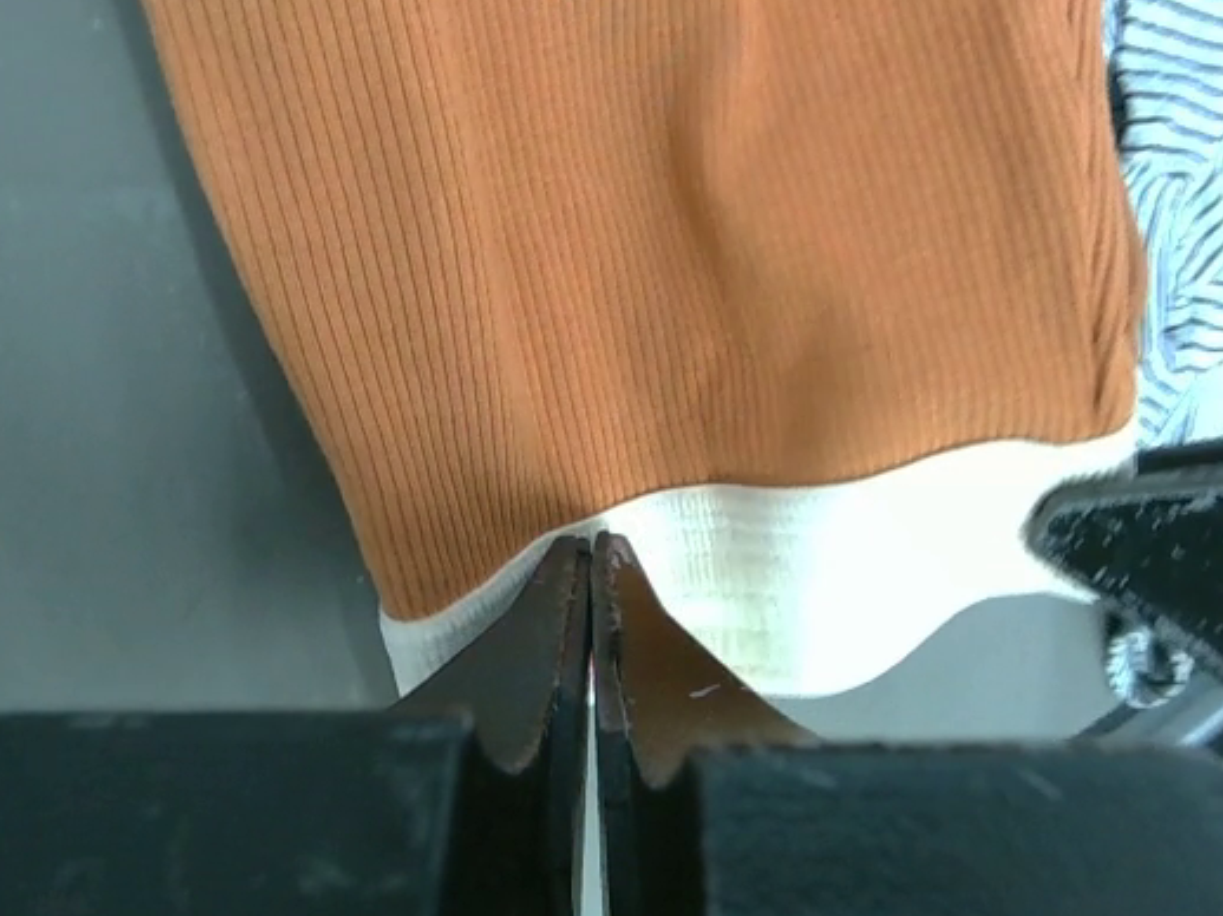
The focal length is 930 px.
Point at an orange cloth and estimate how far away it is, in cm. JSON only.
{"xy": [626, 182], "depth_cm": 13.5}
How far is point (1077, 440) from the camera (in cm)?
13.4
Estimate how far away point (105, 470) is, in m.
0.114
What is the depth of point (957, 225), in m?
0.130
